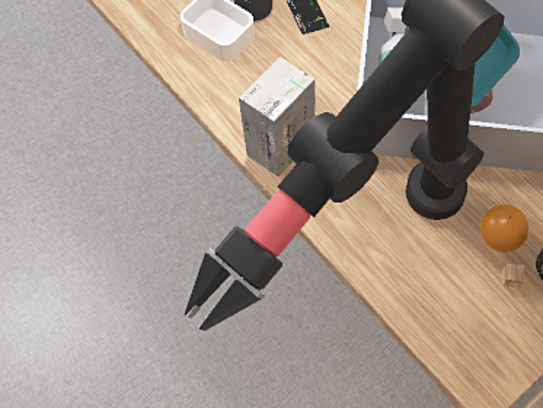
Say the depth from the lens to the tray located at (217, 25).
approximately 144 cm
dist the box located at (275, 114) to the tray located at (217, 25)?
approximately 36 cm
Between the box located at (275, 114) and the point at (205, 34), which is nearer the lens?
the box located at (275, 114)
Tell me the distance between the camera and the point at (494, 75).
approximately 126 cm
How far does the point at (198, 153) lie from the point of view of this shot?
approximately 243 cm
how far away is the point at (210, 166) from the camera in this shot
approximately 241 cm
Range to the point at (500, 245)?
approximately 117 cm
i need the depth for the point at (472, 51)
approximately 80 cm
